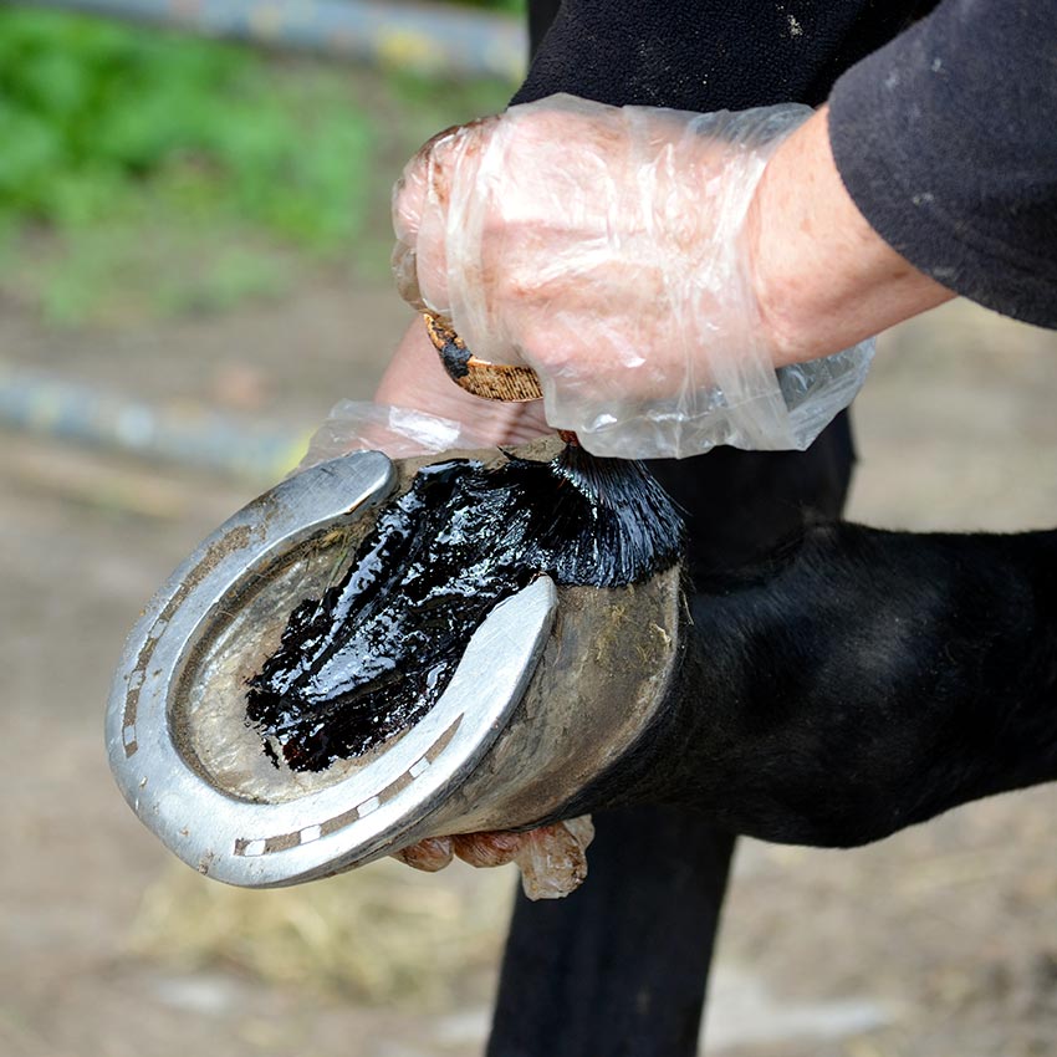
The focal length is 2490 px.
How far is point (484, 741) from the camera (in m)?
0.73
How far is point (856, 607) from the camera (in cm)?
83.6
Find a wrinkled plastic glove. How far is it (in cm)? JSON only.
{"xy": [617, 271], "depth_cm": 75.1}
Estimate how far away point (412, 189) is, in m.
0.79
